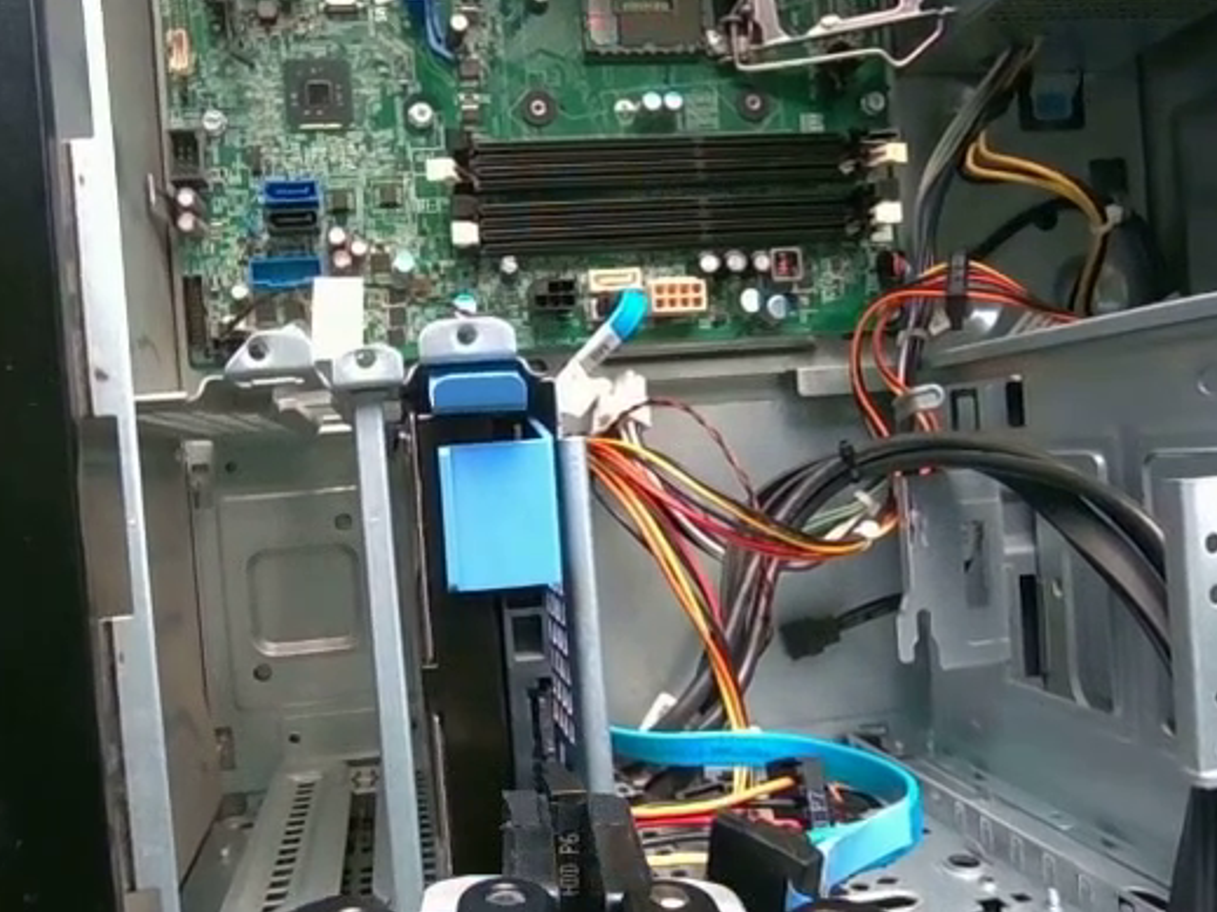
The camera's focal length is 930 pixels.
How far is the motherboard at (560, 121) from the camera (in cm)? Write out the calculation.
Real size ≈ 23.8 cm
Edges: (166, 131), (884, 114)
Size in pixels = √((884 - 166)² + (131 - 114)²) = 718 px
Distance = focal length × real size / size in pixels = 930 × 23.8 / 718 = 30.8 cm
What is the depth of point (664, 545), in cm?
27.3
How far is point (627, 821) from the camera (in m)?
0.139
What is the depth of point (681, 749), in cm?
21.5
